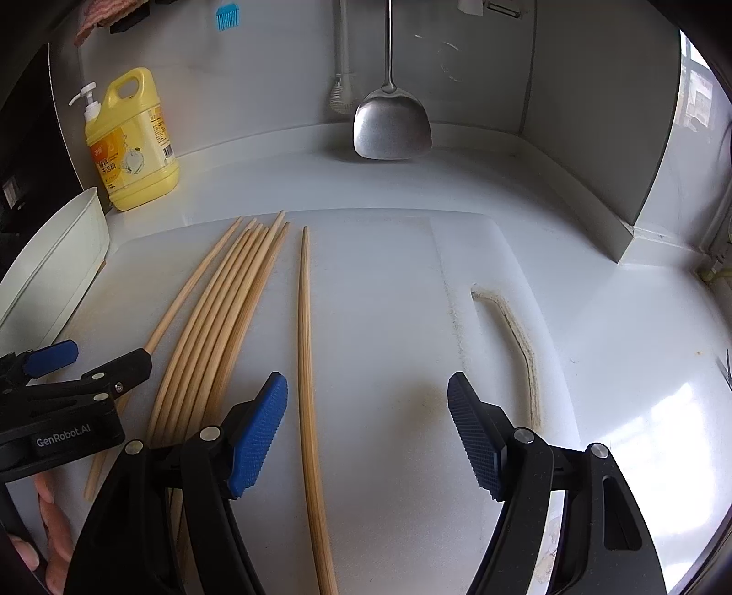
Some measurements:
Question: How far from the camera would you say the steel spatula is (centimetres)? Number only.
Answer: 28.0

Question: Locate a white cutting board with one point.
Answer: (388, 297)

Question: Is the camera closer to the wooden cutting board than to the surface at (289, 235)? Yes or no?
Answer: Not visible

